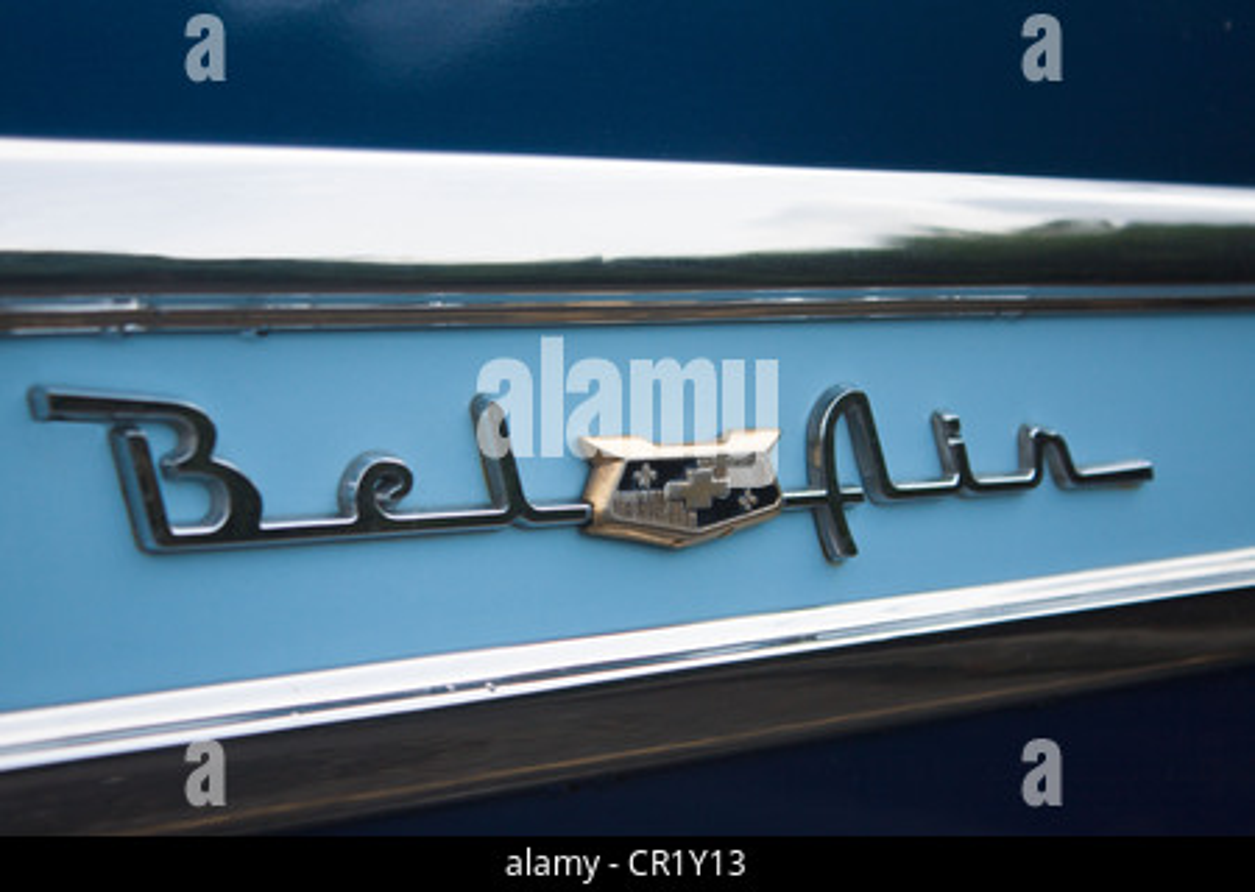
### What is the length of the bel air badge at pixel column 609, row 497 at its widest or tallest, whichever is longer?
approx. 360 mm

